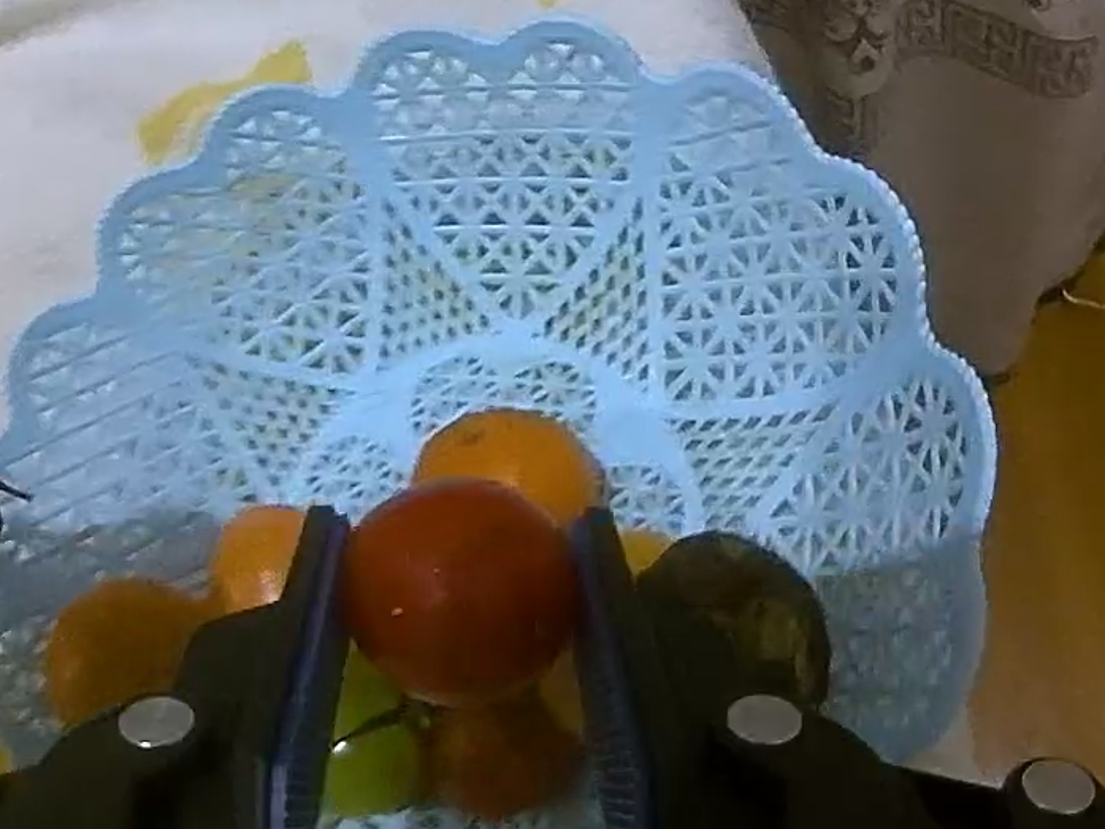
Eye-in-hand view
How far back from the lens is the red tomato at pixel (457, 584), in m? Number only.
0.104
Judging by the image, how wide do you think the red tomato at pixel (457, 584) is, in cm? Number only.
2.7
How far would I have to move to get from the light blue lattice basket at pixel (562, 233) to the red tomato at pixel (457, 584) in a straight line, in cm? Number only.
13.9
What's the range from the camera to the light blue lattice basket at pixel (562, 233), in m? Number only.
0.232
